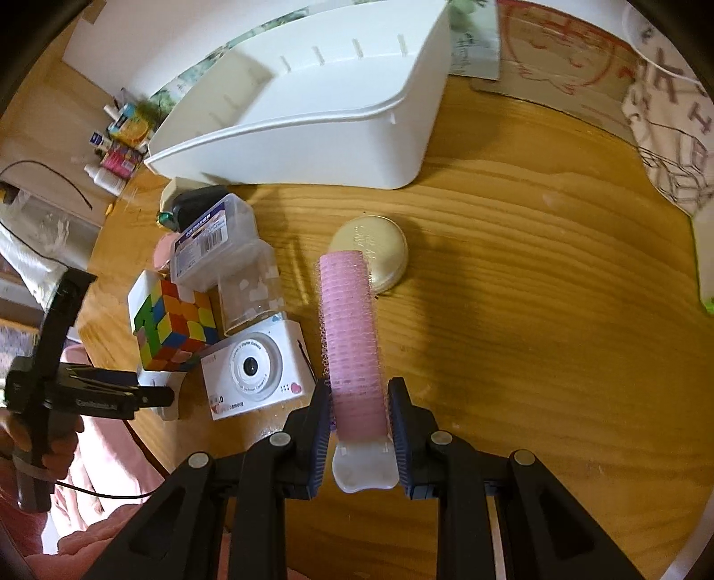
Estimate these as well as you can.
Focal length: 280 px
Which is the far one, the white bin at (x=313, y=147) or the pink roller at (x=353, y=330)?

the white bin

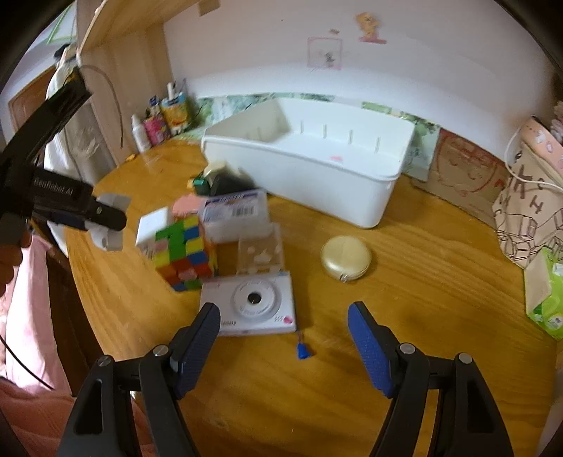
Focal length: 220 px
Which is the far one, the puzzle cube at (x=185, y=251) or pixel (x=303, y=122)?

pixel (x=303, y=122)

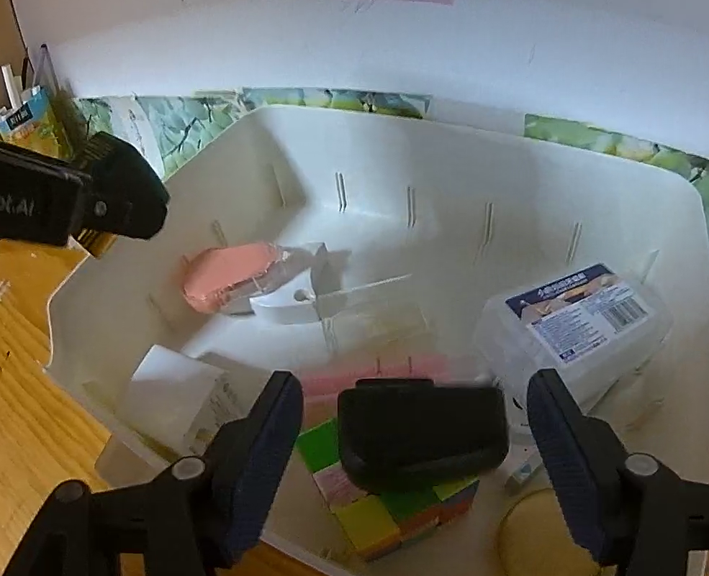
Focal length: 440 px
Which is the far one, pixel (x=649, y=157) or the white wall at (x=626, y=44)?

pixel (x=649, y=157)

